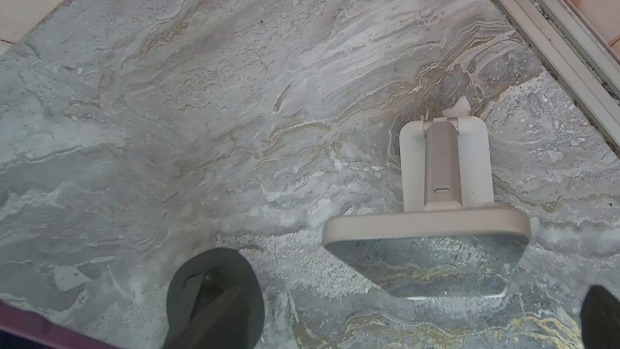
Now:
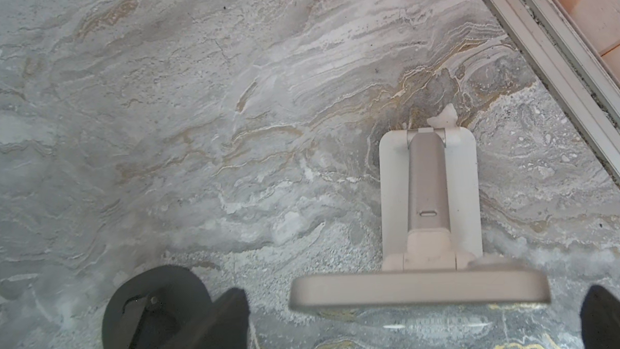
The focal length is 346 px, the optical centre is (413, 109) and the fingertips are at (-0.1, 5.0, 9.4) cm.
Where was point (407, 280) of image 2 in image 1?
[414, 219]
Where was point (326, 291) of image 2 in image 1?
[349, 229]
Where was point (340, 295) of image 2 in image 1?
[361, 233]
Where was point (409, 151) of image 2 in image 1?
[425, 139]
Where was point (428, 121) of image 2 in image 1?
[443, 112]
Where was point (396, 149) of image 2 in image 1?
[414, 138]
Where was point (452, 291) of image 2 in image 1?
[453, 225]
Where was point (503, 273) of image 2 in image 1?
[496, 210]
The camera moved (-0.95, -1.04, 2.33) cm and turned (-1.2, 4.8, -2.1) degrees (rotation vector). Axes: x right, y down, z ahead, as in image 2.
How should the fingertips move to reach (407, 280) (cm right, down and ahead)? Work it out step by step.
In image 1: (414, 219)
Lens distortion: small
Corrected for the turn = (414, 219) rotated by (1.2, -4.8, 2.1) degrees = (381, 211)
Disparity in y = 211 - 280 = -69 px
Pixels from centre = 211 - 109 = 102 px
Depth = (focal length * move down - pixels from centre * move ahead) / disparity = (346 * (-1.04) - 102 * 2.33) / (-69) = (-359.84 - 237.66) / (-69) = -597.5 / (-69) = 8.7 cm
Right of the camera: about -0.2 cm
Down from the camera: about 4.0 cm
From the fingertips = (right, down, depth) - fingertips = (-0.2, 4.0, 8.7) - (-0.1, 5.0, 9.4) = (-0.1, -1.0, -0.7) cm
Between the fingers? maybe
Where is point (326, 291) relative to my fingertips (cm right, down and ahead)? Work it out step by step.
In image 1: (349, 229)
Lens distortion: small
Corrected for the turn = (349, 229) rotated by (1.2, -4.8, 2.1) degrees = (315, 220)
Disparity in y = 220 - 291 = -71 px
Pixels from centre = 220 - 109 = 111 px
Depth = (focal length * move down - pixels from centre * move ahead) / disparity = (346 * (-1.04) - 111 * 2.33) / (-71) = (-359.84 - 258.63) / (-71) = -618.47 / (-71) = 8.7 cm
Right of the camera: about -2.2 cm
Down from the camera: about 4.3 cm
From the fingertips = (right, down, depth) - fingertips = (-2.2, 4.3, 8.7) - (-0.1, 5.0, 9.4) = (-2.1, -0.7, -0.7) cm
Between the fingers? maybe
